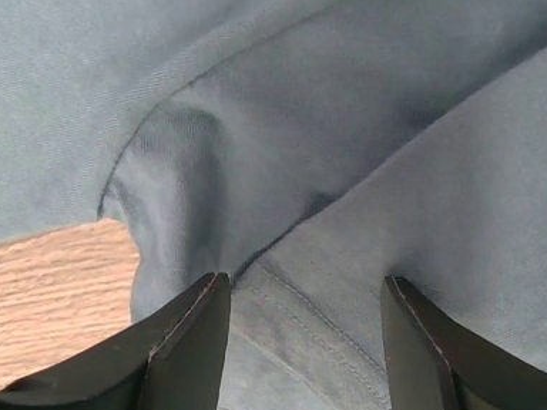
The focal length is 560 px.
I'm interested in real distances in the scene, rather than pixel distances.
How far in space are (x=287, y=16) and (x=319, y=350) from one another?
3.65 inches

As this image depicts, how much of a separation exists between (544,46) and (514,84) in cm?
1.0

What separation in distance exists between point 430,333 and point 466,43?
0.066 metres

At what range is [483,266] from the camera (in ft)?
0.445

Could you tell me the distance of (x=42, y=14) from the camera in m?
0.157

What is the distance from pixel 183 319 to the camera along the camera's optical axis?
111 mm

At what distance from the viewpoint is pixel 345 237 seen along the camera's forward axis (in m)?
0.148

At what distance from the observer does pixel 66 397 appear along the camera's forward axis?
0.068 meters

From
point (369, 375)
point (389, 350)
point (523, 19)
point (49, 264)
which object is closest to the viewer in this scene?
point (523, 19)

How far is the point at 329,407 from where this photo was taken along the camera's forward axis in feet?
0.551

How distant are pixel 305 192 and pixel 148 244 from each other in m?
0.051

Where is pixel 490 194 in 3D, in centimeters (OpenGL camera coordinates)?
(5.2, 0.3, -13.0)

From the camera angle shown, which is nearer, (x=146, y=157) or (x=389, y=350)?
(x=389, y=350)

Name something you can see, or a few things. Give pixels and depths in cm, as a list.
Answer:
- rumpled sleeve [325,355]: 16.2 cm

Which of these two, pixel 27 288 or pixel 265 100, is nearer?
pixel 265 100

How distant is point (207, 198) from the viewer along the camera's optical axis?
0.515ft

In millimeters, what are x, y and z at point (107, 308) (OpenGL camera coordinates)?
(-55, -34, -187)

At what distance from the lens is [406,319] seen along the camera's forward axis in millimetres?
116
